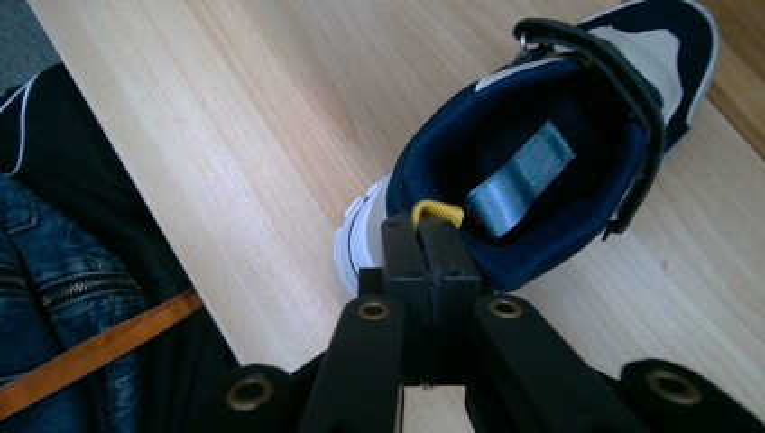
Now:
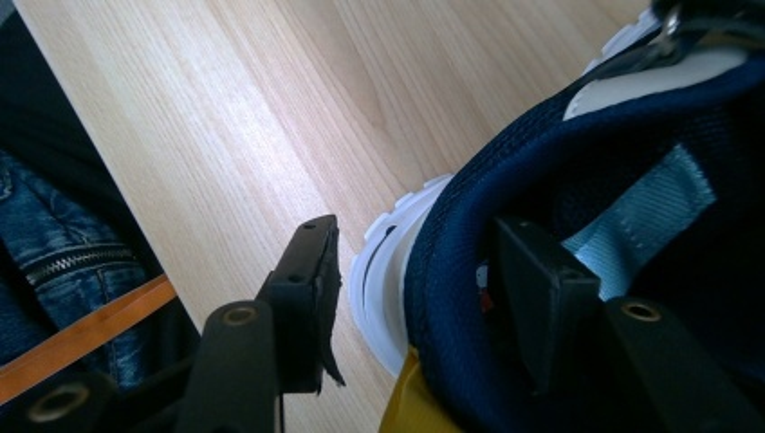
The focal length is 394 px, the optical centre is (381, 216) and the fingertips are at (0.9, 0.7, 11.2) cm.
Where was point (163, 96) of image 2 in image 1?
[180, 118]
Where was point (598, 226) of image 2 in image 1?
[504, 171]
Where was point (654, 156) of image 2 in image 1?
[534, 128]
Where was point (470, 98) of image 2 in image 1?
[418, 116]
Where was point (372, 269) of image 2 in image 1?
[355, 227]
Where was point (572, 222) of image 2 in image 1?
[490, 168]
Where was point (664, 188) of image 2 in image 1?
[543, 147]
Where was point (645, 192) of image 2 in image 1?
[531, 149]
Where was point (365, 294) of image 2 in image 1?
[350, 245]
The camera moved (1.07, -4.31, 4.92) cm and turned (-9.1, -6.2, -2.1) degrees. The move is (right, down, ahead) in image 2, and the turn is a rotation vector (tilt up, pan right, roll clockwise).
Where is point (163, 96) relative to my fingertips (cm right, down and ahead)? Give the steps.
Match in image 1: (180, 118)
Lens distortion: small
With the camera's turn undone = (180, 118) rotated by (9.1, 6.2, 2.1) degrees = (227, 48)
Parallax in x = 227 − 163 = 64 px
Pixels from centre = 227 − 381 = -154 px
Depth = (focal length × move right − pixels from centre × move ahead) ÷ parallax = (394 × 1.07 − (-154) × 4.92) ÷ 64 = (421.58 − (-757.68)) ÷ 64 = 1179.26 ÷ 64 = 18.4 cm
Right of the camera ≈ -10.3 cm
Down from the camera ≈ -5.7 cm
From the fingertips = (right, down, depth) − fingertips = (-10.3, -5.7, 18.4) − (0.9, 0.7, 11.2) = (-11.2, -6.4, 7.2) cm
Would the fingertips close on that exact spot? no
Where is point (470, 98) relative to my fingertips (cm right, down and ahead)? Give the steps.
Match in image 1: (418, 116)
Lens distortion: small
With the camera's turn undone = (418, 116) rotated by (9.1, 6.2, 2.1) degrees = (470, 46)
Parallax in y = 46 − 98 = -52 px
Pixels from centre = 46 − 216 = -170 px
Depth = (focal length × move down − pixels from centre × move ahead) ÷ parallax = (394 × (-4.31) − (-170) × 4.92) ÷ (-52) = (-1698.14 − (-836.4)) ÷ (-52) = -861.74 ÷ (-52) = 16.6 cm
Right of the camera = (x − centre x) × depth ÷ focal length = (470 − 381) × 16.6 ÷ 394 = 3.7 cm
Down from the camera = (y − centre y) × depth ÷ focal length = (98 − 216) × 16.6 ÷ 394 = -5.0 cm
From the fingertips = (right, down, depth) − fingertips = (3.7, -5.0, 16.6) − (0.9, 0.7, 11.2) = (2.8, -5.7, 5.4) cm
Would the fingertips close on that exact spot? no
